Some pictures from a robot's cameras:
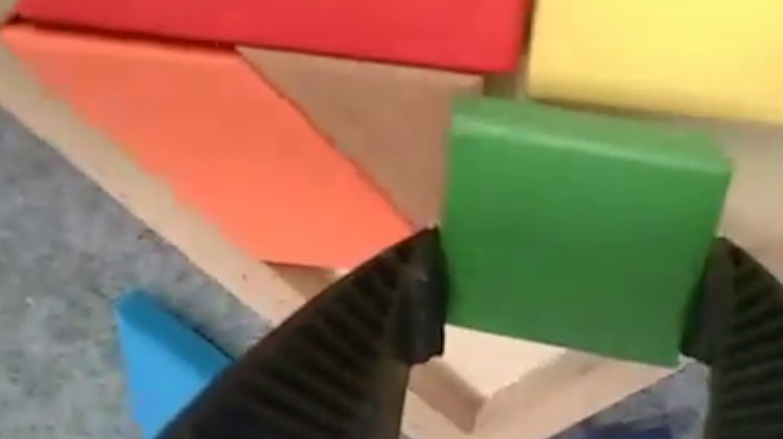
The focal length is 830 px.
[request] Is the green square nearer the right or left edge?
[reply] right
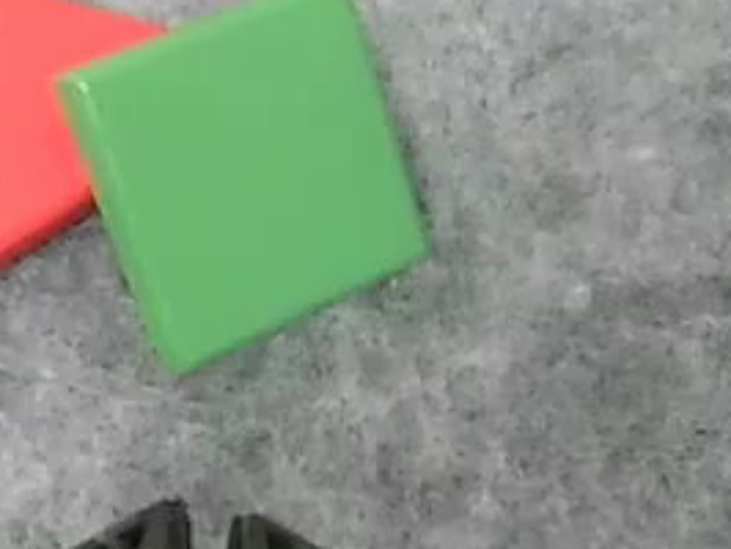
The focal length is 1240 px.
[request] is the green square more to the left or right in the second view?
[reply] left
